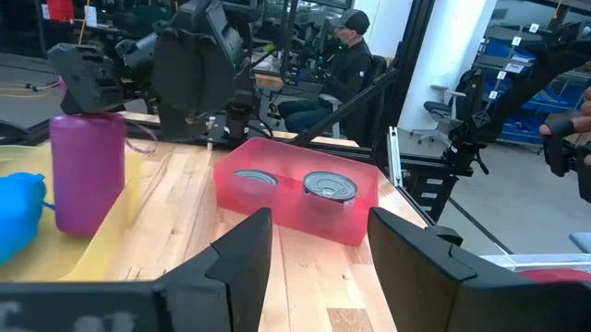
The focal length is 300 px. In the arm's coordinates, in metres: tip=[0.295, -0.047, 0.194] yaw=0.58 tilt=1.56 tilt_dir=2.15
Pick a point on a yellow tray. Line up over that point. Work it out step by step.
Yellow tray: pixel (62, 257)
Spot straight below the gripper: below the image
Gap right in the image: about -0.244 m
Gap up in the image: about 0.178 m
Image right, in the arm's axes = (cos(yaw), sin(yaw)) = (cos(0.58), sin(0.58)) = (0.836, 0.548)
Image up, in the arm's axes = (-sin(yaw), cos(yaw)) = (-0.548, 0.836)
Move = gap right * image right + gap up * image up = -0.244 * (0.836, 0.548) + 0.178 * (-0.548, 0.836) = (-0.302, 0.015) m
Goal = tip + move = (0.295, -0.047) + (-0.302, 0.015) = (-0.007, -0.032) m
Length of the move = sqrt((-0.302)^2 + 0.015^2) = 0.302 m
Lined up before the move (within 0.02 m)? 0.302 >= 0.02, so no
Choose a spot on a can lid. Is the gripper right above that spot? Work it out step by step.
Can lid: pixel (327, 184)
Spot straight below the gripper: below the image
Gap right in the image: about 0.057 m
Gap up in the image: about 0.331 m
Image right, in the arm's axes = (cos(yaw), sin(yaw)) = (cos(0.58), sin(0.58)) = (0.836, 0.548)
Image up, in the arm's axes = (-sin(yaw), cos(yaw)) = (-0.548, 0.836)
Move = gap right * image right + gap up * image up = 0.057 * (0.836, 0.548) + 0.331 * (-0.548, 0.836) = (-0.134, 0.308) m
Goal = tip + move = (0.295, -0.047) + (-0.134, 0.308) = (0.161, 0.261) m
Length of the move = sqrt((-0.134)^2 + 0.308^2) = 0.336 m
Lined up (within 0.02 m)? 0.336 >= 0.02, so no
